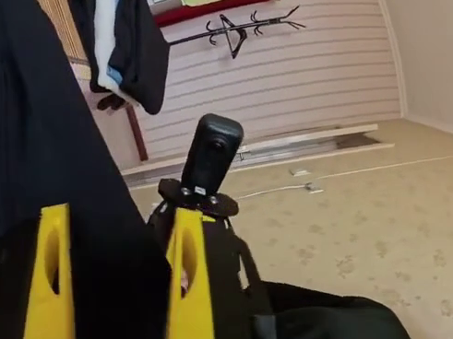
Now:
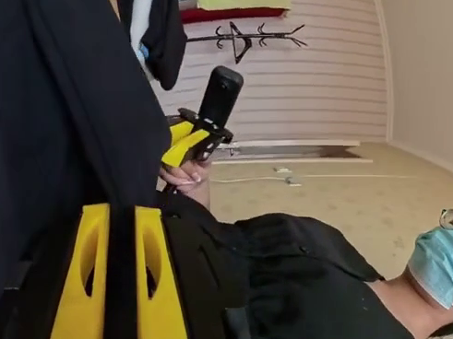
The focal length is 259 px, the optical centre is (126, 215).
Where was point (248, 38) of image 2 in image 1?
[242, 29]
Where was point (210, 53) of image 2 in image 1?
[204, 51]
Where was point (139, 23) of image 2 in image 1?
[104, 42]
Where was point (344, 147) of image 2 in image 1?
[362, 133]
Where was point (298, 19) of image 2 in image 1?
[291, 0]
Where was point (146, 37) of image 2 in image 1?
[114, 58]
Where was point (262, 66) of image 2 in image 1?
[262, 56]
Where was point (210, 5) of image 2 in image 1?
[196, 1]
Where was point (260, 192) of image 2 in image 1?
[278, 208]
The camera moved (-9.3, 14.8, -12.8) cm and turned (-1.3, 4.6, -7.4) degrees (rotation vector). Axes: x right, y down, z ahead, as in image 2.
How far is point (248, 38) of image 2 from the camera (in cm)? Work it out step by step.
Match in image 1: (242, 29)
Lens distortion: too large to triangulate
Depth by eye ≈ 204.0 cm
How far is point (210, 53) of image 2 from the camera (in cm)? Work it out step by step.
Match in image 1: (204, 51)
Lens distortion: too large to triangulate
Depth by eye ≈ 226.5 cm
